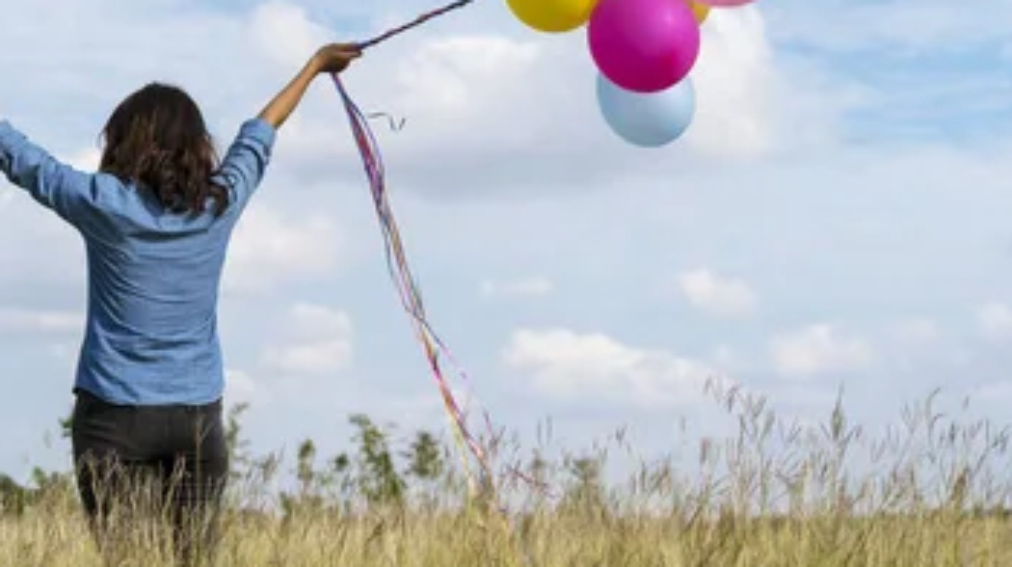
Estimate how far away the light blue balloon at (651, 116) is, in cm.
666.6
